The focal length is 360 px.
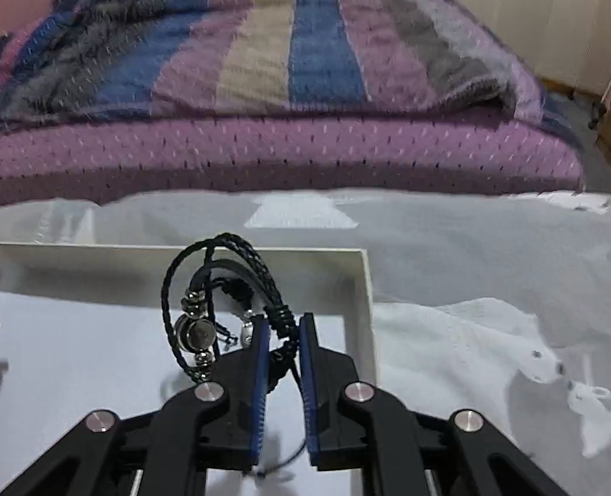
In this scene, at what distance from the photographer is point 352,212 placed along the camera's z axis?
239mm

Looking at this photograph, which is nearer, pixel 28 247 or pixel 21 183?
pixel 28 247

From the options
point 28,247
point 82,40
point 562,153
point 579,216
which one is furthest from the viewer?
point 82,40

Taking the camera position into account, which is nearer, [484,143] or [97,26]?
[484,143]

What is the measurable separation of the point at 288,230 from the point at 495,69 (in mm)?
764

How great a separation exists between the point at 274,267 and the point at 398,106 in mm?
639

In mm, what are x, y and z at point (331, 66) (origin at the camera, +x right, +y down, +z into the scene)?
(66, -413, 740)

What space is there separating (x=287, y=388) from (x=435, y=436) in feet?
0.387

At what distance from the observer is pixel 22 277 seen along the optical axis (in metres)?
0.192

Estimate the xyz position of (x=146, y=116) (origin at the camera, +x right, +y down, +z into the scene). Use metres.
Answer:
(-0.363, -0.302, 0.722)

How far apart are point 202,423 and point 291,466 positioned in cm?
11.0

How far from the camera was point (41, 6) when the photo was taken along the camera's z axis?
4.087 feet

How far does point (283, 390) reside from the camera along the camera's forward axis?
0.172m

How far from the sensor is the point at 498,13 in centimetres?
152.1

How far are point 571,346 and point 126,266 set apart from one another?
11.05 inches

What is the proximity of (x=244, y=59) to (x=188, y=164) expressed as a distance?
31.4cm

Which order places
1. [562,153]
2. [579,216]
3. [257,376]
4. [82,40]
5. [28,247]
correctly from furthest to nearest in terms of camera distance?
[82,40], [562,153], [579,216], [28,247], [257,376]

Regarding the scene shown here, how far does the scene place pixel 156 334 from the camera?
0.609 feet

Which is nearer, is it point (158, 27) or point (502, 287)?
point (502, 287)

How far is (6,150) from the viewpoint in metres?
0.706

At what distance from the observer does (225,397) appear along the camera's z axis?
0.072 metres

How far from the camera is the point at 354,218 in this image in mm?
235

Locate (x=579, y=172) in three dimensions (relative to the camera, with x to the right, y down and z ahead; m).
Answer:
(0.711, -0.180, 0.705)
